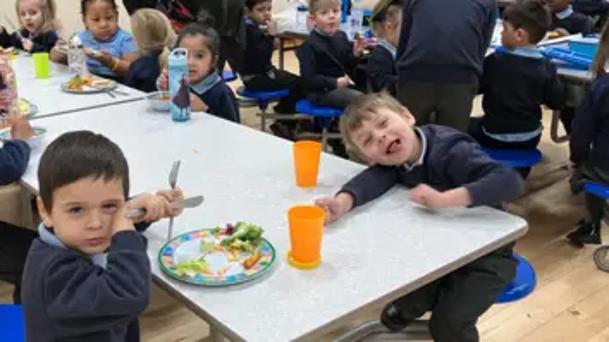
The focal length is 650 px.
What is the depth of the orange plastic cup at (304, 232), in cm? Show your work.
Endpoints: (306, 204), (306, 269)
Real size: about 13.6 cm
Apparent size = 269 - 204 = 65 px
Depth = focal length * real size / apparent size = 650 * 13.6 / 65 = 136.0 cm
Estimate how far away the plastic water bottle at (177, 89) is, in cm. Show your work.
Endpoints: (177, 47), (180, 121)
Real size: about 27.4 cm
Apparent size = sqrt((180 - 177)^2 + (121 - 47)^2) = 74 px
Depth = focal length * real size / apparent size = 650 * 27.4 / 74 = 240.7 cm
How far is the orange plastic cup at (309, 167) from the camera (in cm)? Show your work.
Endpoints: (307, 140), (307, 188)
Real size: about 13.2 cm
Apparent size = 188 - 140 = 48 px
Depth = focal length * real size / apparent size = 650 * 13.2 / 48 = 178.8 cm
